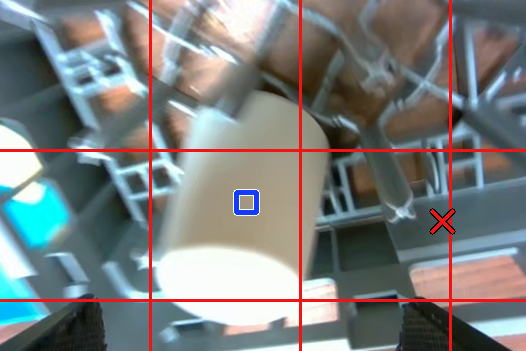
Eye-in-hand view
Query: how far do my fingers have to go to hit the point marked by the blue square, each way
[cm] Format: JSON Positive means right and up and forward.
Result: {"right_cm": -0.2, "up_cm": 0.3, "forward_cm": 5.5}
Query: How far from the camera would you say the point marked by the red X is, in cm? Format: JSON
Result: {"estimate_cm": 20.3}
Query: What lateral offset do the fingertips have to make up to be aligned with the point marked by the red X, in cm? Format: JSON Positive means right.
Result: {"right_cm": 10.2}
